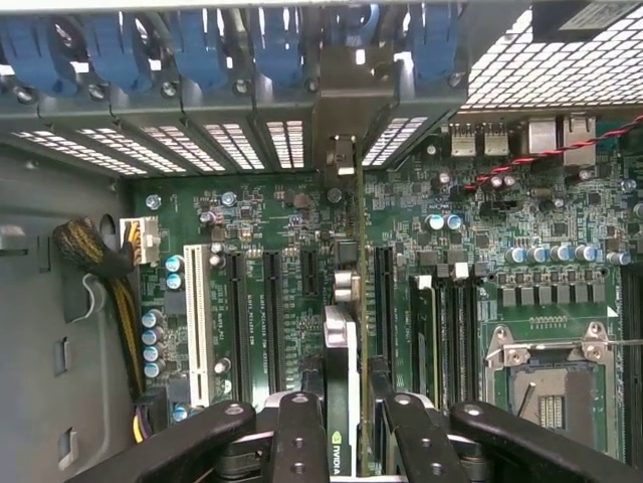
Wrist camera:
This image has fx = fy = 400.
<question>Tell which is farther away: the gpu at (x=342, y=382) or the green motherboard at (x=282, y=231). Answer in JSON.</question>
<answer>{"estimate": "green motherboard"}</answer>
<question>What depth does the camera see the spot at pixel (x=307, y=436) at (centimeters)? Answer in JSON.</question>
<answer>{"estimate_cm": 8.8}</answer>
<question>Are the camera and the spot at pixel (x=457, y=117) separated by more than 10 centimeters? Answer in JSON.</question>
<answer>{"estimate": true}</answer>
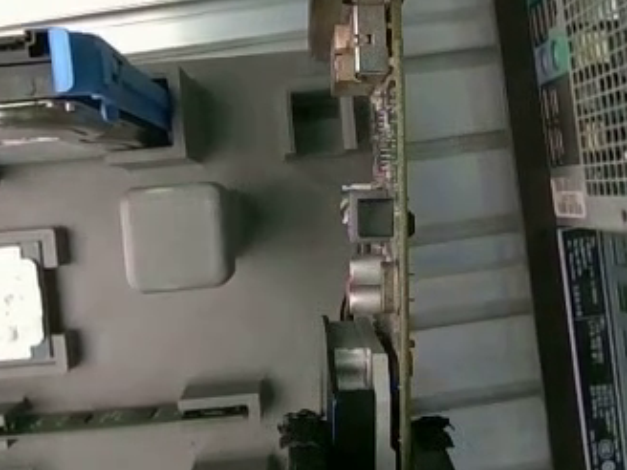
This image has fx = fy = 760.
<question>Tell which is farther away: the spot at pixel (x=201, y=94) or the spot at pixel (x=620, y=199). Answer in JSON.</question>
<answer>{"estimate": "spot at pixel (x=201, y=94)"}</answer>
<question>What depth does the camera see the spot at pixel (x=109, y=277) at (centimeters)? Answer in JSON.</question>
<answer>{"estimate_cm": 34.8}</answer>
<question>Are the camera and the spot at pixel (x=394, y=314) separated by more than 10 centimeters? Answer in JSON.</question>
<answer>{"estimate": true}</answer>
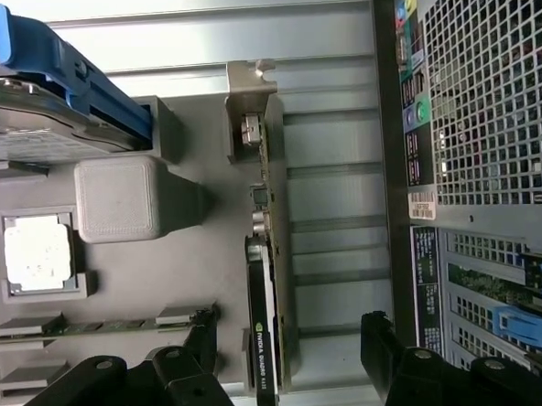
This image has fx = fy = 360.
<question>Tell which is farther away: the gpu at (x=267, y=290) or the spot at pixel (x=141, y=58). Answer in JSON.</question>
<answer>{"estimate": "spot at pixel (x=141, y=58)"}</answer>
<question>What depth does the camera see the CPU at (x=37, y=253) at (centimeters)? Answer in JSON.</question>
<answer>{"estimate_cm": 24.1}</answer>
<question>Are the camera and the RAM at (x=96, y=327) separated by more than 14 centimeters? Answer in JSON.</question>
<answer>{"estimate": true}</answer>
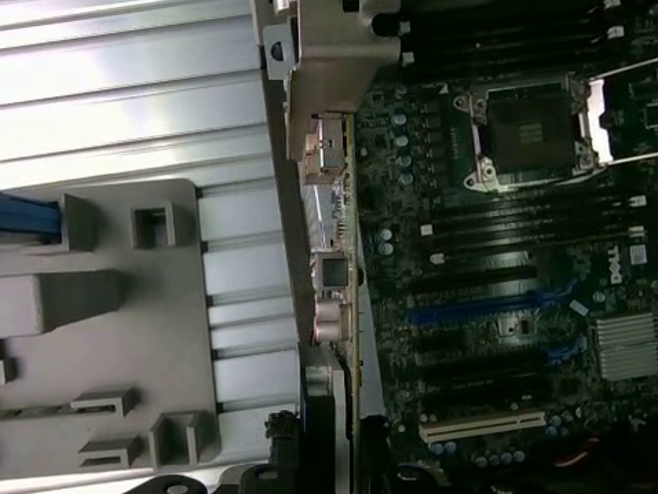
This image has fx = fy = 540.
<question>What depth does the camera see the spot at pixel (x=467, y=152) at (centimeters)? Answer in JSON.</question>
<answer>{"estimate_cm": 38.6}</answer>
<question>Are the camera and the spot at pixel (x=521, y=385) separated by more than 50 centimeters? Answer in JSON.</question>
<answer>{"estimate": false}</answer>
